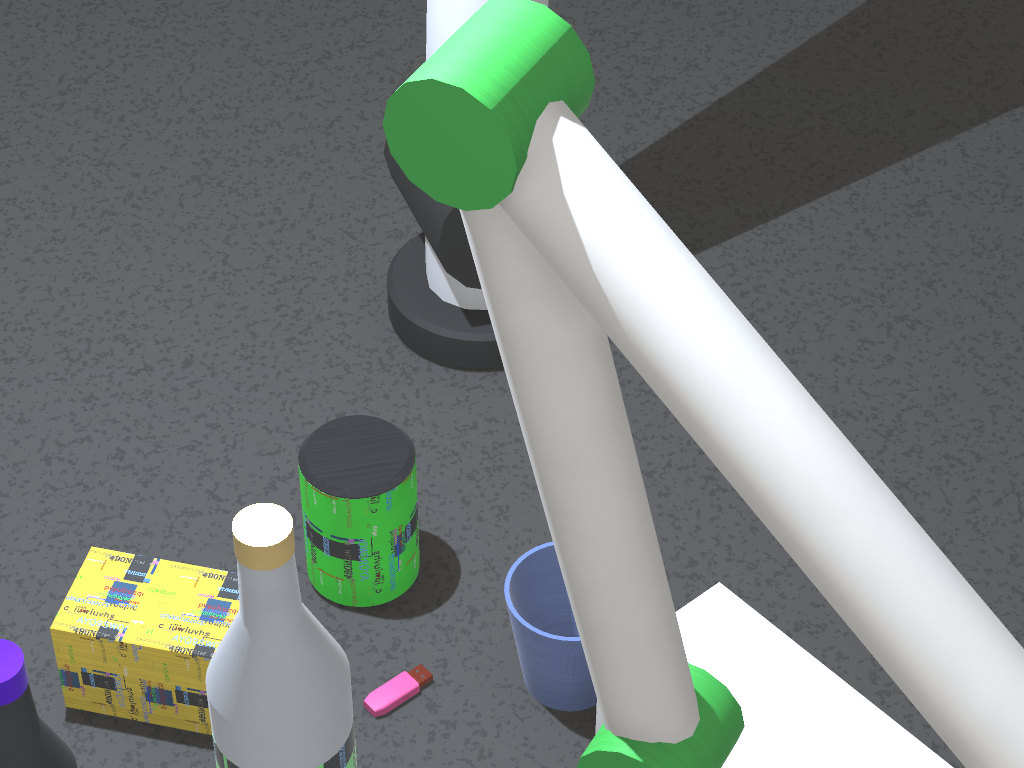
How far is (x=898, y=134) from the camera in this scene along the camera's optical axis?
1853mm

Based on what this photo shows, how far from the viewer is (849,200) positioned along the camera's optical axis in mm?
1788

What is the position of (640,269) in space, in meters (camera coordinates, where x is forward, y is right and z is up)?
(0.902, 0.051, 0.046)

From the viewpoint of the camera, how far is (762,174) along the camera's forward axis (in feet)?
5.947

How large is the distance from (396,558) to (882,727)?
0.332 meters

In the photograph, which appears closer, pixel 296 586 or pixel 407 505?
pixel 296 586

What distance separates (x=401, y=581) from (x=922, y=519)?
35.8 cm

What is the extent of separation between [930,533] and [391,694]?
386mm

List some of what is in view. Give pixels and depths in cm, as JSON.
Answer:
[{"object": "bottle", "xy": [277, 663], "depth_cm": 115.0}, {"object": "box", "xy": [142, 637], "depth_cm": 135.4}]

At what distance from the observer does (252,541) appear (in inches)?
43.46

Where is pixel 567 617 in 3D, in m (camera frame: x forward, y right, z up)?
(1.437, 0.035, -0.148)

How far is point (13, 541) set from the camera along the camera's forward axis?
4.970ft

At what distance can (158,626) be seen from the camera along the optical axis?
1.361 m

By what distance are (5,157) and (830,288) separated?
2.193 feet

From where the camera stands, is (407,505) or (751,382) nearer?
(751,382)

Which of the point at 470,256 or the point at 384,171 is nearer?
the point at 470,256

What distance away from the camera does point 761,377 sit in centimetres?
89.6

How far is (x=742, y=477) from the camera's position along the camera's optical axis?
2.950ft
